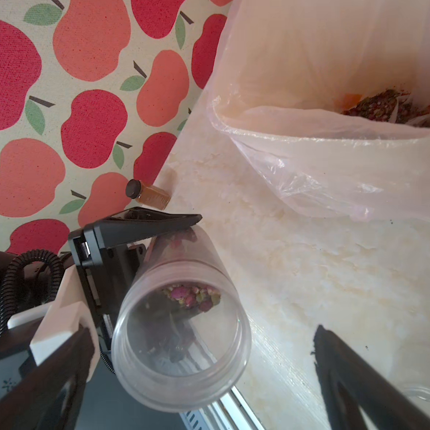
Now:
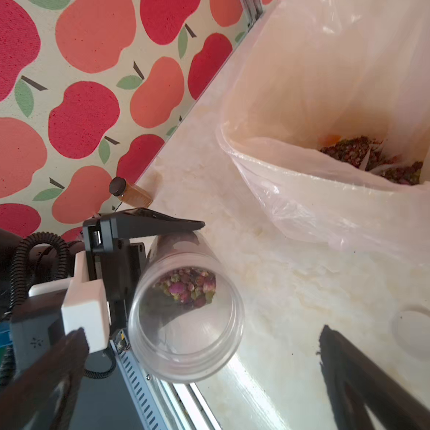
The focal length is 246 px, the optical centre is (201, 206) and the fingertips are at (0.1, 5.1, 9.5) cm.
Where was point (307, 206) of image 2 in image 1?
[318, 175]
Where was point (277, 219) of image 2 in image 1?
[285, 195]
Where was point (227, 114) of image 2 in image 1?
[217, 89]
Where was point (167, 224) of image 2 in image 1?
[156, 224]
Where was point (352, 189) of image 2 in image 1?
[364, 144]
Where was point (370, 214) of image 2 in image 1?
[395, 172]
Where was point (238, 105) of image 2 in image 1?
[228, 77]
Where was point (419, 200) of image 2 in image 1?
out of view
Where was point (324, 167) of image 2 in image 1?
[330, 125]
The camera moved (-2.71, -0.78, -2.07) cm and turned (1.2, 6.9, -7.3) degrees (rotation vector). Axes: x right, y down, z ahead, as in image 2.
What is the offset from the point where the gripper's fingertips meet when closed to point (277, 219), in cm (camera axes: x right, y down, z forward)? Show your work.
In image 1: (285, 195)
Lens distortion: small
With the camera's turn undone = (285, 195) rotated by (-1.2, -6.9, 7.3) degrees = (253, 209)
Parallax in x = 253 - 277 = -24 px
Pixels from centre = 253 - 201 = 52 px
Depth = (focal length * move right - pixels from centre * move ahead) / parallax = (246 * (-2.71) - 52 * (-2.07)) / (-24) = (-666.66 - (-107.64)) / (-24) = -559.02 / (-24) = 23.3 cm
Right of the camera ≈ 7.3 cm
Down from the camera ≈ 1.1 cm
From the fingertips = (right, down, depth) - fingertips = (7.3, 1.1, 23.3) - (0.1, 5.1, 9.5) = (7.2, -4.0, 13.8) cm
If I closed now, would that point be between the fingertips? no
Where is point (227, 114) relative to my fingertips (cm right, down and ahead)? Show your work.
In image 1: (217, 89)
Lens distortion: small
With the camera's turn undone = (217, 89) rotated by (-1.2, -6.9, 7.3) degrees = (202, 97)
Parallax in x = 202 - 227 = -25 px
Pixels from centre = 202 - 201 = 1 px
Depth = (focal length * move right - pixels from centre * move ahead) / parallax = (246 * (-2.71) - 1 * (-2.07)) / (-25) = (-666.66 - (-2.07)) / (-25) = -664.59 / (-25) = 26.6 cm
Right of the camera ≈ 2.9 cm
Down from the camera ≈ -9.3 cm
From the fingertips = (right, down, depth) - fingertips = (2.9, -9.3, 26.6) - (0.1, 5.1, 9.5) = (2.8, -14.4, 17.1) cm
If I closed now, would that point be between the fingertips? no
